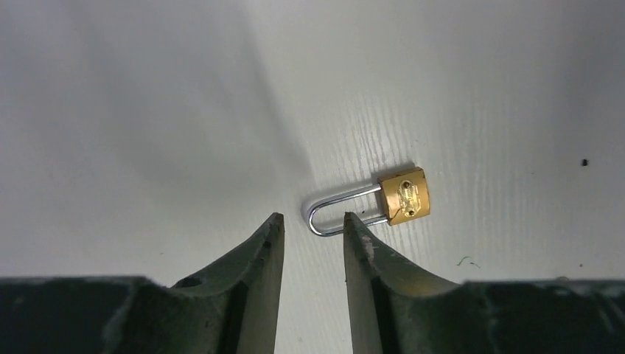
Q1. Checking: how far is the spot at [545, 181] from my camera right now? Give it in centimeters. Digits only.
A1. 21

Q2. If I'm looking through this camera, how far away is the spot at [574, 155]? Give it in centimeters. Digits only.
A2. 20

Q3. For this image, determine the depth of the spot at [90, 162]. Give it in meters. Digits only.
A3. 0.17

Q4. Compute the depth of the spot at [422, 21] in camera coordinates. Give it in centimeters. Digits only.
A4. 17

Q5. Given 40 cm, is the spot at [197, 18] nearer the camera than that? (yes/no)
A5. yes

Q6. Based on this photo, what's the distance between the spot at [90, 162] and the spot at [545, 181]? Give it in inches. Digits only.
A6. 11

